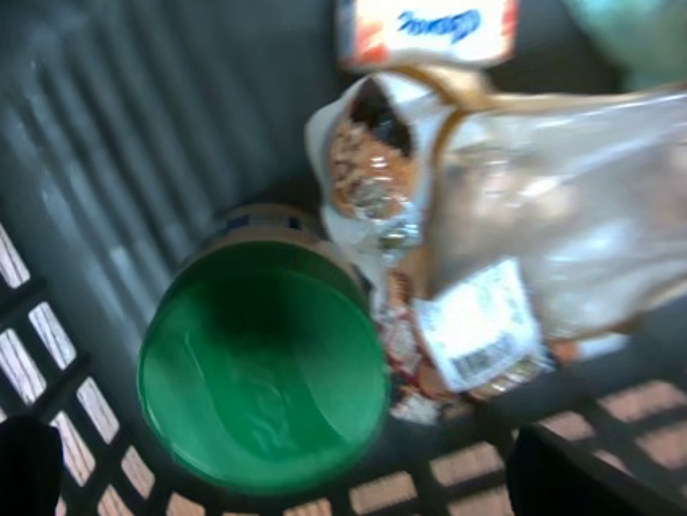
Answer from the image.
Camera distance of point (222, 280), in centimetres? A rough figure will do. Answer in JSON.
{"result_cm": 13}
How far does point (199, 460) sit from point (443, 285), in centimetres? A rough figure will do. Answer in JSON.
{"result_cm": 10}
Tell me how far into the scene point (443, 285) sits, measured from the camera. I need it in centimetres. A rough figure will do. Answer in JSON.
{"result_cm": 19}
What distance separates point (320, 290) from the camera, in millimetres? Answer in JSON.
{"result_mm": 131}
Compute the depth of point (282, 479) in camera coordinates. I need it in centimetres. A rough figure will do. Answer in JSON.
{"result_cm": 14}
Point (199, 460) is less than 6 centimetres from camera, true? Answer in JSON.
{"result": false}
